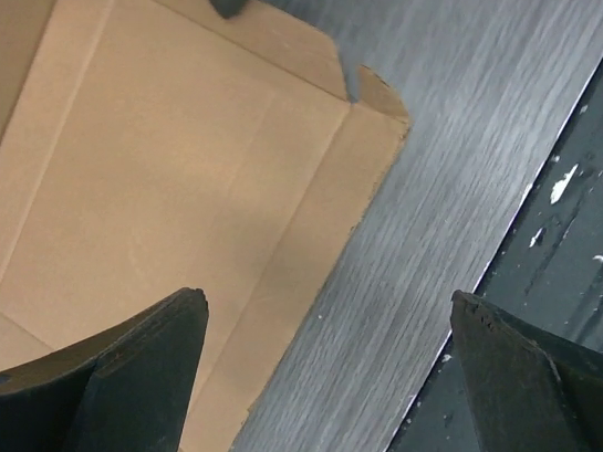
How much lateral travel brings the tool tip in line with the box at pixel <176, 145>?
left 7.5 cm

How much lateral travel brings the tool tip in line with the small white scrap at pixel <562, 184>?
right 9.9 cm

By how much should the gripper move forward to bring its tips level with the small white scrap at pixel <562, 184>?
5.6 cm

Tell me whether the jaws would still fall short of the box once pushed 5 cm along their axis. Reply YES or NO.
YES

